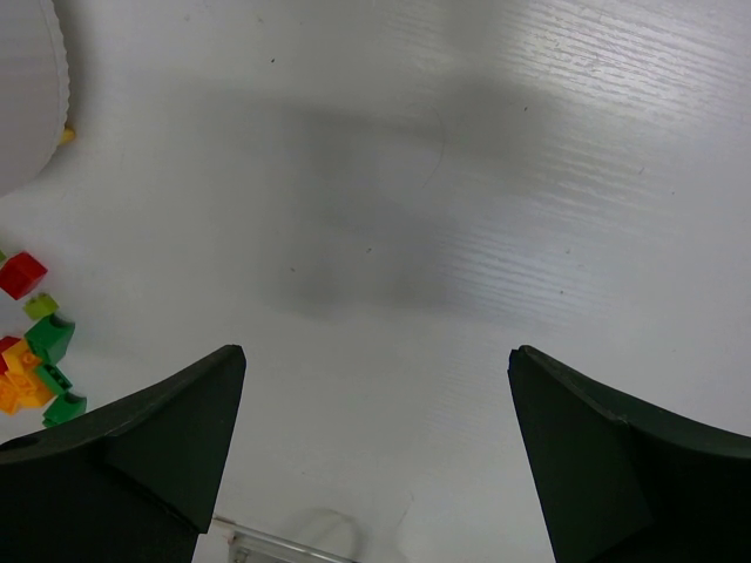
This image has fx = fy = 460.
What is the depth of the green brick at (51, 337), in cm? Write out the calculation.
Real span ≈ 2.6 cm
Opposite edges: (35, 354), (67, 322)
Span in the image = sqrt((67 - 35)^2 + (354 - 322)^2) = 45 px
Distance from the camera = focal length * real span / span in the image = 460 * 2.6 / 45 = 26.6 cm
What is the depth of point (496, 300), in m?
0.22
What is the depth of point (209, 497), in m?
0.12
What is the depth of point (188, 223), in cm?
22.6
